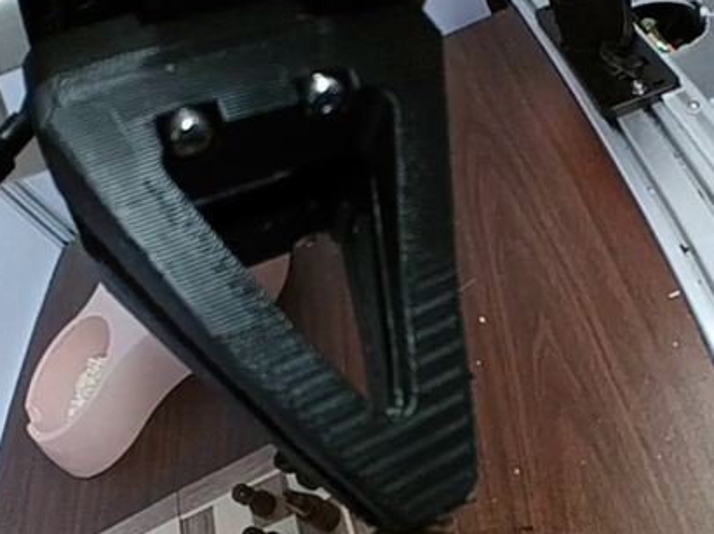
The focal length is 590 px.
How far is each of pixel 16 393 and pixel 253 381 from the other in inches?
27.94

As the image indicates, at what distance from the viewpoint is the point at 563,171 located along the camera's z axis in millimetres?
402

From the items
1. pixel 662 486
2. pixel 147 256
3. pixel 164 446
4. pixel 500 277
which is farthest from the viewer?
pixel 164 446

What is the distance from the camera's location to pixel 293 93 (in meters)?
0.085

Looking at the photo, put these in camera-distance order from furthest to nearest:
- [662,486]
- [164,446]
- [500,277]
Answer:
[164,446]
[500,277]
[662,486]

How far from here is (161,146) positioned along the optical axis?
0.079 m

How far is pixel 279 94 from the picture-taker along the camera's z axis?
0.084m

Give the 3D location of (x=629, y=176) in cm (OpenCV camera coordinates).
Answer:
(18.4, -6.4, 36.8)

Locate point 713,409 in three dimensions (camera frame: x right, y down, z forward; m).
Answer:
(0.179, 0.070, 0.252)

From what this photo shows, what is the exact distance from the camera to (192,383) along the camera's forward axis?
1.534ft

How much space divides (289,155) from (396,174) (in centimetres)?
1.8

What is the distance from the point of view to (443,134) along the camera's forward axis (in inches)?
3.64

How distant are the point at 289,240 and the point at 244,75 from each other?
41mm

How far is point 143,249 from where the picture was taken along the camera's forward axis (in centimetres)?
7.5

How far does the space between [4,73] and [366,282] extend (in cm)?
7.8

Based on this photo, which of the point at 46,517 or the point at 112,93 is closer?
the point at 112,93

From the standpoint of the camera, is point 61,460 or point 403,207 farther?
point 61,460

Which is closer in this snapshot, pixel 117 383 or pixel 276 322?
pixel 276 322

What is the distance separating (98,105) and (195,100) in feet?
0.046

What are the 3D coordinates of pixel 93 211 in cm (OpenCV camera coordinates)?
(-3.8, -0.8, 7.9)

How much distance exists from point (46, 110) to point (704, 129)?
408mm

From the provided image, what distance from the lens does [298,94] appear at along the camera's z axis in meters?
0.085

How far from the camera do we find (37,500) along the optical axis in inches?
19.24
